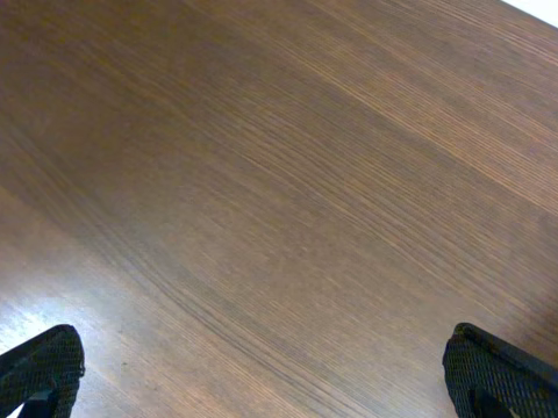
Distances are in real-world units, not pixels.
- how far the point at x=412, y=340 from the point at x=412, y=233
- About 99 mm, straight-line.
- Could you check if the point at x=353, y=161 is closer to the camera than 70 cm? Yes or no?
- yes
